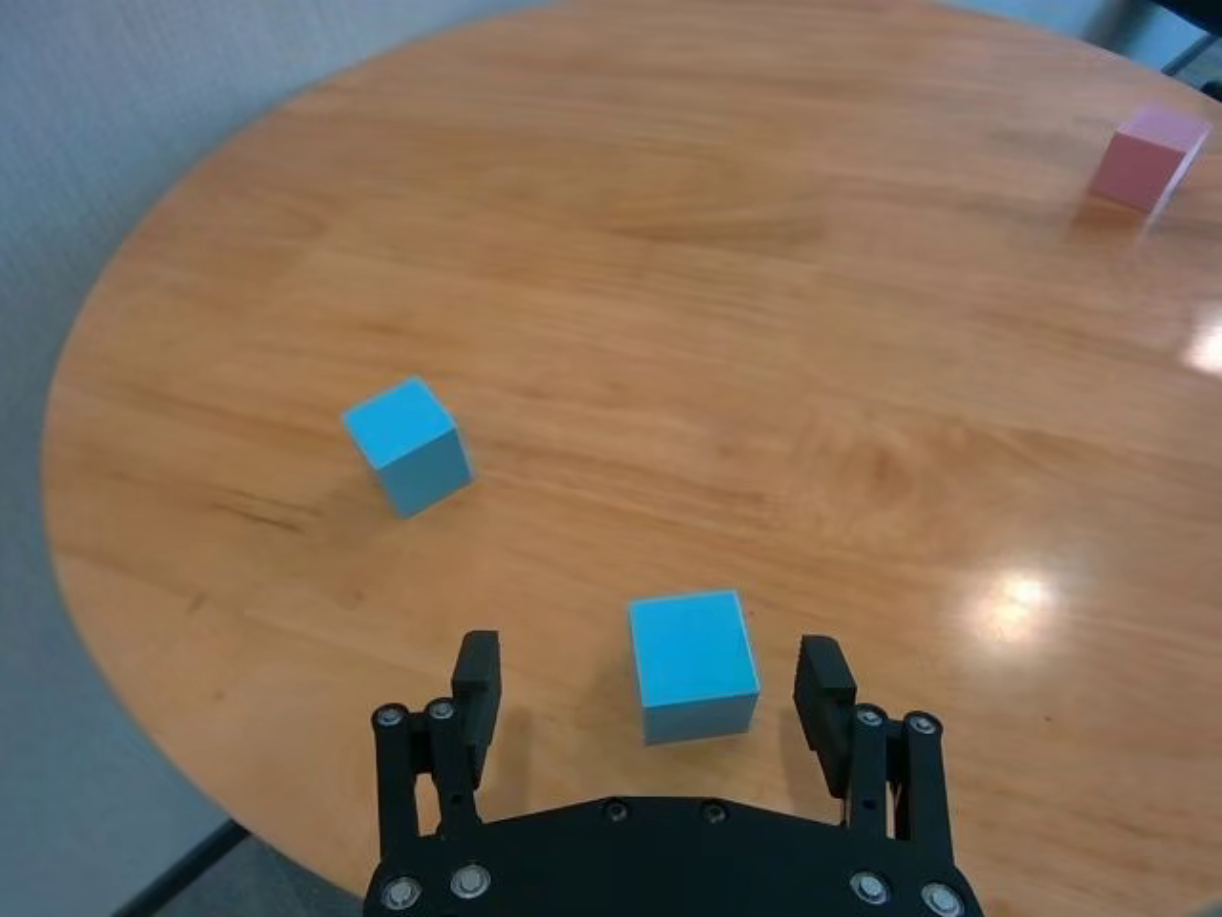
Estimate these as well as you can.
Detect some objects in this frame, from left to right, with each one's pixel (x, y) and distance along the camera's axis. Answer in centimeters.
blue cube: [415, 447], 24.5 cm
blue cube: [697, 679], 18.9 cm
pink cube: [1152, 153], 32.9 cm

